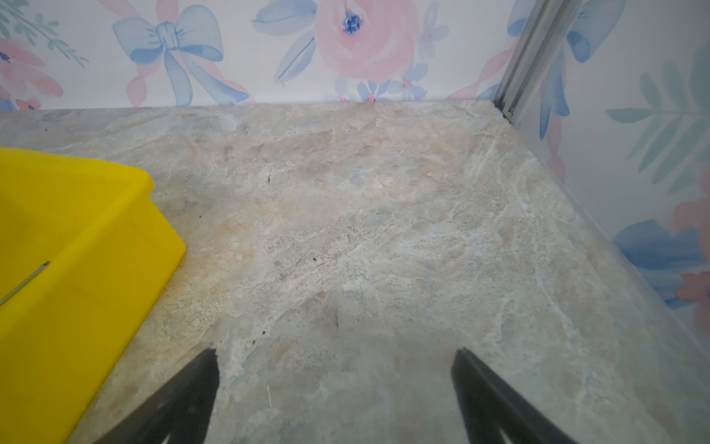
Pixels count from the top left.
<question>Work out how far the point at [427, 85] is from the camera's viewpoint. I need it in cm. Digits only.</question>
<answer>40.5</answer>
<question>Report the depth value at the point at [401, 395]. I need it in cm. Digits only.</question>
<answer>15.4</answer>
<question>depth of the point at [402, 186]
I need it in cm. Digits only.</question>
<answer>26.6</answer>
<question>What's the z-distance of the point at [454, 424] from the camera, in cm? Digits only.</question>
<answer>14.5</answer>
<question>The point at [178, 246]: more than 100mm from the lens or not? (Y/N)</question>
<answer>Y</answer>
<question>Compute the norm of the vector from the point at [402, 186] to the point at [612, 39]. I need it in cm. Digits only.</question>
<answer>27.3</answer>
